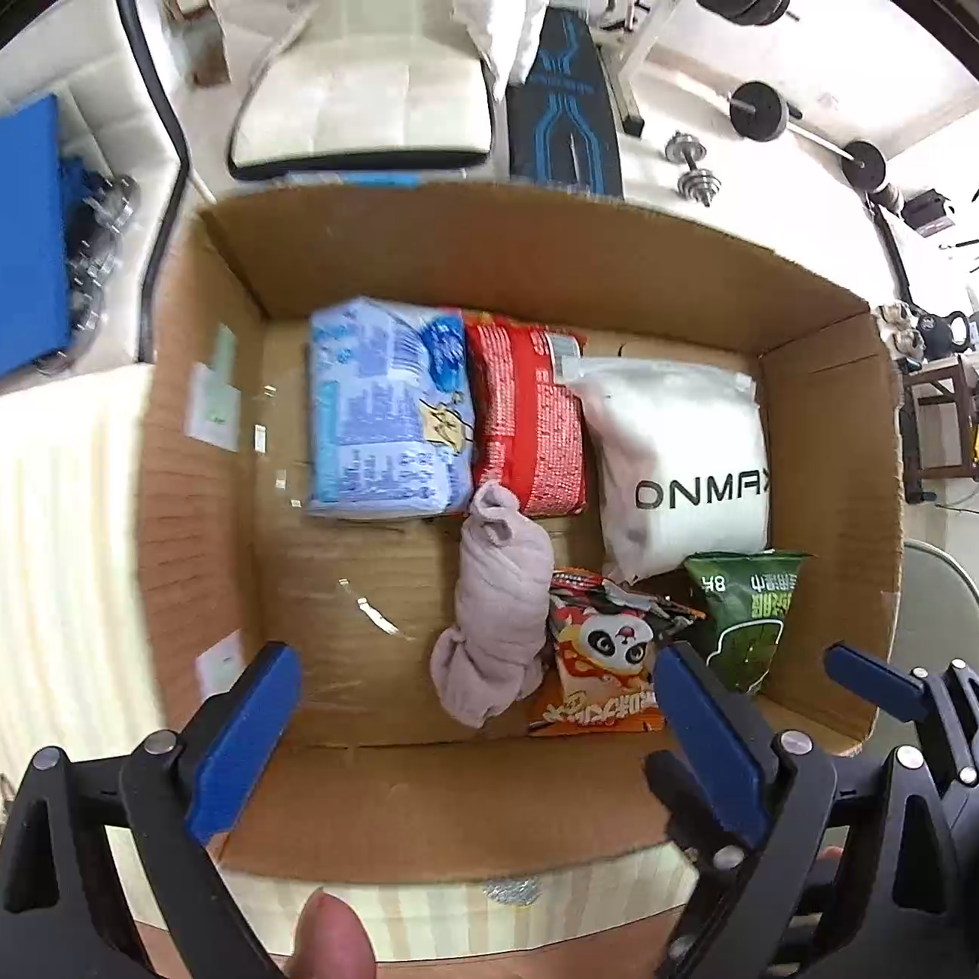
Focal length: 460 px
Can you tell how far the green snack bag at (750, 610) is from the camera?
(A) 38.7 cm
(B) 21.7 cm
B
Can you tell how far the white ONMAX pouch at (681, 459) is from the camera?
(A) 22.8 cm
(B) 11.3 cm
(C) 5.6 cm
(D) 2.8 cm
A
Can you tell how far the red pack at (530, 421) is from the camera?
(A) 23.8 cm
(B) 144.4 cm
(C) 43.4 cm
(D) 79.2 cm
A
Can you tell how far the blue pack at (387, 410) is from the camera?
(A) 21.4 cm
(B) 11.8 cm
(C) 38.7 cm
A
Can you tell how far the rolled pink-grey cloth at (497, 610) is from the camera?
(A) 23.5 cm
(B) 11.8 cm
A
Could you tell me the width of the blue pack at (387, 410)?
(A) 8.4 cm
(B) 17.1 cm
A
